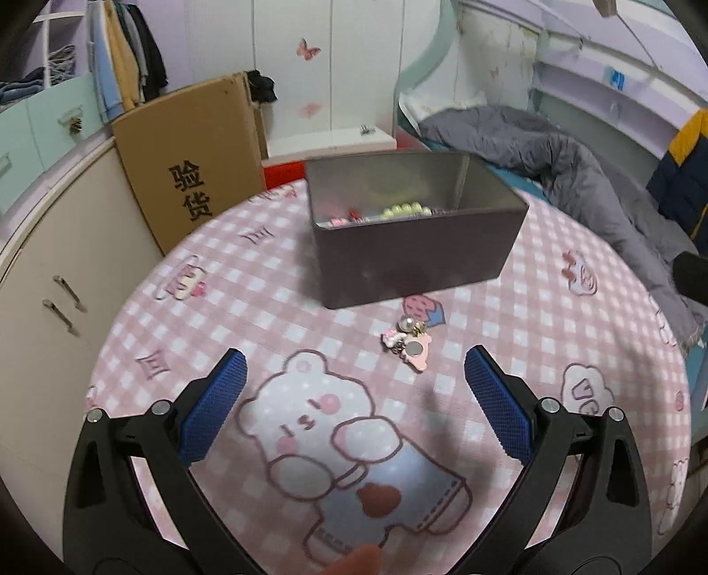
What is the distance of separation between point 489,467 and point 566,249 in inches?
9.06

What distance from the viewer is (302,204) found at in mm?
267

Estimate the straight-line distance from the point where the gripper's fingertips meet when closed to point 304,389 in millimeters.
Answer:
43

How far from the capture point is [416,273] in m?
0.17

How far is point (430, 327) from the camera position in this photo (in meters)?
0.17

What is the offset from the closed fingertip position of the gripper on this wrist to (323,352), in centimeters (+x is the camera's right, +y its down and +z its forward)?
(-1.9, 1.3, 2.8)

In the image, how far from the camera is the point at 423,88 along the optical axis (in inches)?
51.30

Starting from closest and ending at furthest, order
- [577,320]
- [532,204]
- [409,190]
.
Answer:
[577,320] → [409,190] → [532,204]

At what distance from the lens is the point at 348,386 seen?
0.14 m

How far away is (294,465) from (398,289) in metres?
0.12

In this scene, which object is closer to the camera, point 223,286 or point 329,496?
point 329,496

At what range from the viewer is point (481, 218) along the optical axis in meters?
0.15

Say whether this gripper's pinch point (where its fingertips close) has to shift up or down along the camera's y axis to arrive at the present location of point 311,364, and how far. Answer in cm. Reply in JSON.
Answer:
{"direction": "down", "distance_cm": 1.9}

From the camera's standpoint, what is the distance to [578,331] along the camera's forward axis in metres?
0.16

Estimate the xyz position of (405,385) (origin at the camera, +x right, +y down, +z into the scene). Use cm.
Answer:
(2.8, 6.4, 14.4)

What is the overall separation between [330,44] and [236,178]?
94.0cm

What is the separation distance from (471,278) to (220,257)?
0.20 m

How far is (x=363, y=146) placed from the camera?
1229mm

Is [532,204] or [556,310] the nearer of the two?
[556,310]

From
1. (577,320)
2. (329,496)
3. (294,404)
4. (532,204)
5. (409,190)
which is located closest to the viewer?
(329,496)

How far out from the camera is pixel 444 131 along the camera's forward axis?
3.656 feet

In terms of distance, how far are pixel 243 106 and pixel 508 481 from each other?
35.22 inches

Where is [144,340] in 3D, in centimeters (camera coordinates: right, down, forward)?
(-16.0, 5.1, 15.6)

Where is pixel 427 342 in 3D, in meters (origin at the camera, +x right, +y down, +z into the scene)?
(0.043, 0.041, 0.156)

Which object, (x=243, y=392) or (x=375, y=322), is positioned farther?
(x=375, y=322)

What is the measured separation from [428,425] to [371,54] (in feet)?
5.25

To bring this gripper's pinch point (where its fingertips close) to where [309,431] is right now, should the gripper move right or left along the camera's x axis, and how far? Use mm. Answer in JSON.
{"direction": "left", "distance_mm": 24}
